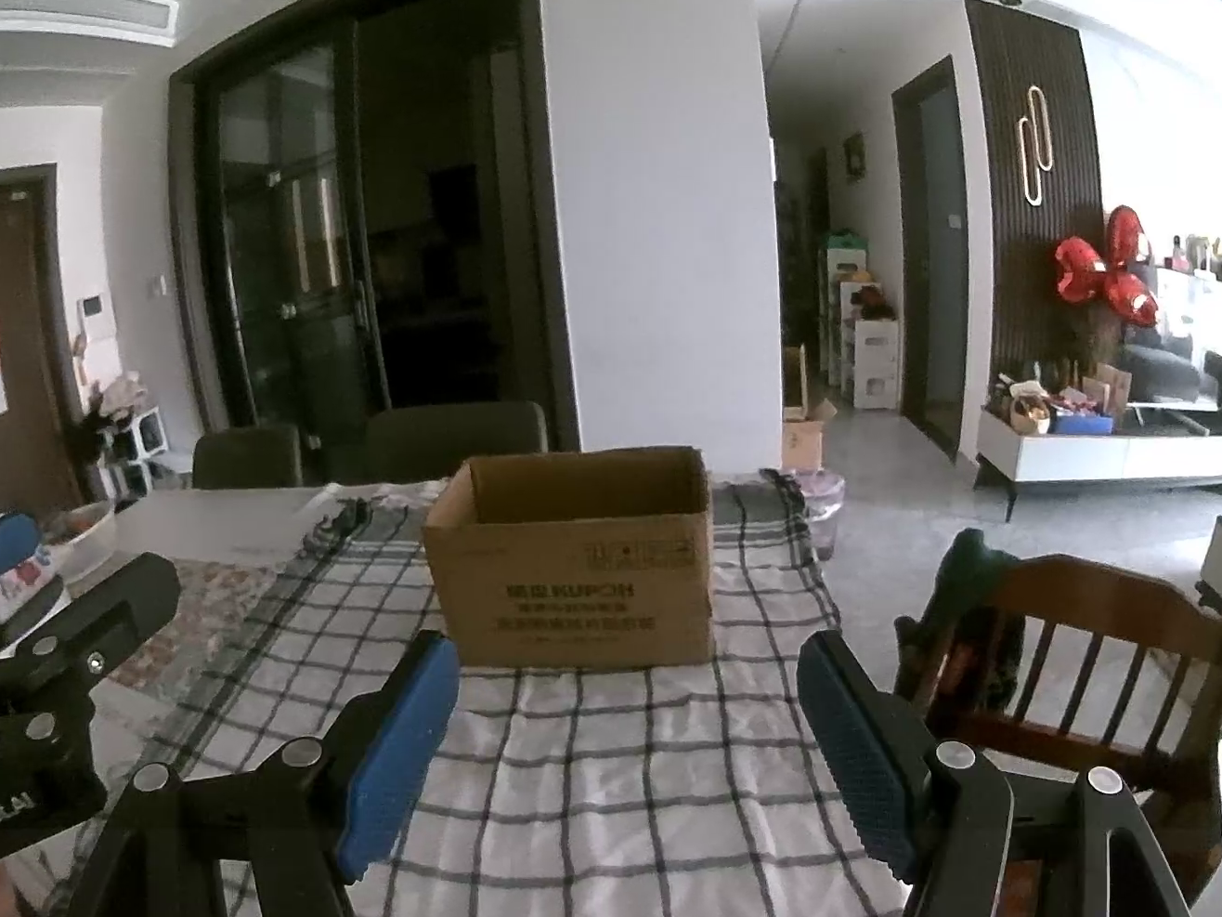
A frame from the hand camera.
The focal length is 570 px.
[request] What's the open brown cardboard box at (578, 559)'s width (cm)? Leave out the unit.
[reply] 22.8
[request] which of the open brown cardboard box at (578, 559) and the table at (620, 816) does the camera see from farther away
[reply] open brown cardboard box
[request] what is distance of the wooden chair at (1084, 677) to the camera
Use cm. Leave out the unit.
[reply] 40.8
